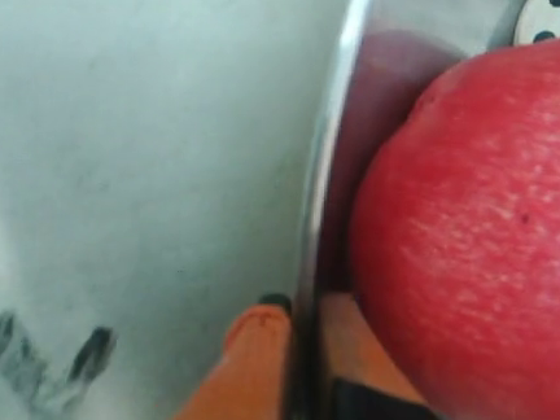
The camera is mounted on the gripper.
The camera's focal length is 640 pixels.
Give a pixel on a red ball, and its distance along the optical axis in m. Answer "not visible" if you can't see it.
Answer: (537, 252), 0.097 m
Is the separation between the spot at pixel (13, 322) and the camera under 0.066 m? True or false?
Answer: false
What's the range from the camera to the spot at pixel (195, 0)?
Answer: 0.152 m
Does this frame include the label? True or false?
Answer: false
